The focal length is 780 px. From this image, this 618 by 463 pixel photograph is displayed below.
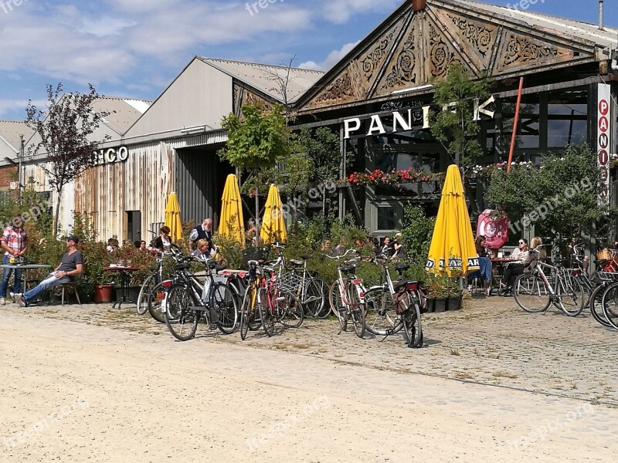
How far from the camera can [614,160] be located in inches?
643

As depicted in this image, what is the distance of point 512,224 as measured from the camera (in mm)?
18391

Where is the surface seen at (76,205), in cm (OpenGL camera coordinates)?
(-996, 111, -3331)

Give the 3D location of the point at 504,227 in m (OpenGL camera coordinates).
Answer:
(4.52, 0.10, -17.91)

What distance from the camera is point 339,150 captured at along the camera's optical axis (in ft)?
76.3

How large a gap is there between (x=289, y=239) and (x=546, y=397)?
27.0 ft

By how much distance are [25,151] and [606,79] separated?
97.7 ft

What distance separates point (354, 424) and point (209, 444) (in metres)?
1.14

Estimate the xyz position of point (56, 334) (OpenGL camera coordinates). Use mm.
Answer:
(-3468, -1418, -10672)

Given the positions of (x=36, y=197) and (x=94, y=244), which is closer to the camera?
(x=94, y=244)

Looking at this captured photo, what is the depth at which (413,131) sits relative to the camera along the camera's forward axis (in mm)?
21797

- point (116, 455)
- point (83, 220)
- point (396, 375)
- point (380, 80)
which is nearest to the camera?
point (116, 455)

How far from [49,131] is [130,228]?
303 inches

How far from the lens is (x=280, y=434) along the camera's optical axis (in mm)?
5367

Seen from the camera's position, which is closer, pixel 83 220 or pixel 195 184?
pixel 83 220

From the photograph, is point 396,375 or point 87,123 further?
point 87,123

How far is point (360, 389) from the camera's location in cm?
700

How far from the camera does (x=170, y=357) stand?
878 cm

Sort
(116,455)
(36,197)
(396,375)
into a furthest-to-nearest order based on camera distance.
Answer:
(36,197)
(396,375)
(116,455)

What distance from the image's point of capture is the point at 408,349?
373 inches

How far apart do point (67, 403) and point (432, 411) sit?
116 inches

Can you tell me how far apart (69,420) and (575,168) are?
12571 millimetres

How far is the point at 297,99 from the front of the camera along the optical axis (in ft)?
77.8
